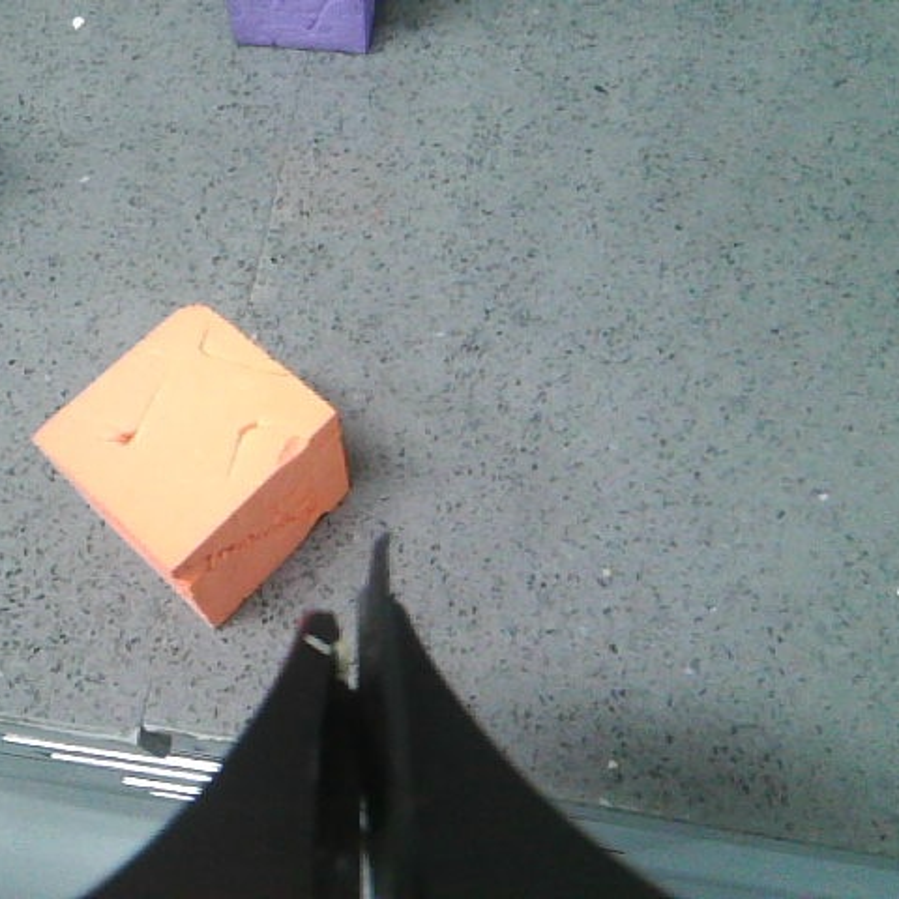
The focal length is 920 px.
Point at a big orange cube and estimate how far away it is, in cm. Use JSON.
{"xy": [197, 444], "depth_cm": 25.2}
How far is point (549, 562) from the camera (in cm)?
29.1
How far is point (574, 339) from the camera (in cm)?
32.7
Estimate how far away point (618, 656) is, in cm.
27.7
